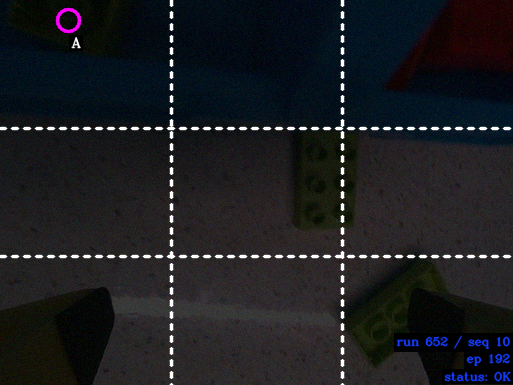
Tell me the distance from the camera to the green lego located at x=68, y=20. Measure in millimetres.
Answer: ~112 millimetres
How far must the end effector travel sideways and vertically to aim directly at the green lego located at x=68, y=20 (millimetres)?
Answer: left: 71 millimetres, up: 77 millimetres
